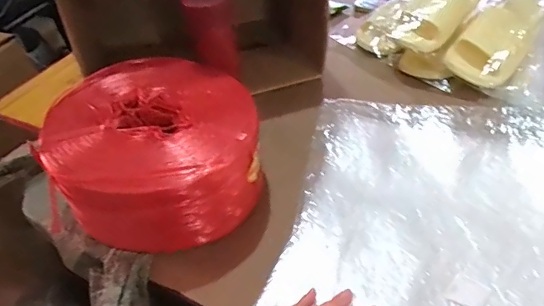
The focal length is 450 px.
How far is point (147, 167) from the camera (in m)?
0.56
